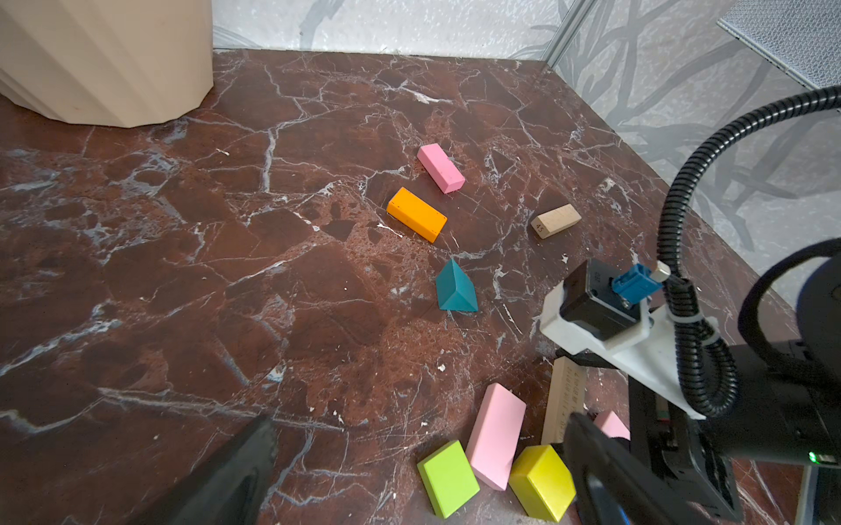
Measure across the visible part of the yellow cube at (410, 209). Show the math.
Physical size ≈ 5.8 cm
Edges: (392, 197), (440, 230)
Size in pixels = √((440 − 392)² + (230 − 197)²) = 58 px
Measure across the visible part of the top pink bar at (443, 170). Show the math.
Physical size ≈ 6.5 cm
Edges: (424, 146), (457, 189)
Size in pixels = √((457 − 424)² + (189 − 146)²) = 54 px
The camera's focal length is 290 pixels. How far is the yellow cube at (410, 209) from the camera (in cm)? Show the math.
Distance = focal length × physical size / size in pixels = 290 × 5.8 / 58 = 29.0 cm
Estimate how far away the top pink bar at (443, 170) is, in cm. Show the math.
Distance = focal length × physical size / size in pixels = 290 × 6.5 / 54 = 34.9 cm
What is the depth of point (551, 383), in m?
0.269
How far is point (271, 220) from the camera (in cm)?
25.9
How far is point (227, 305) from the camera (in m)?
0.214
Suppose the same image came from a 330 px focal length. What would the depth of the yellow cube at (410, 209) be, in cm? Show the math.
Distance = focal length × physical size / size in pixels = 330 × 5.8 / 58 = 33.0 cm
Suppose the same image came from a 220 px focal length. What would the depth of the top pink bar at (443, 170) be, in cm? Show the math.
Distance = focal length × physical size / size in pixels = 220 × 6.5 / 54 = 26.5 cm
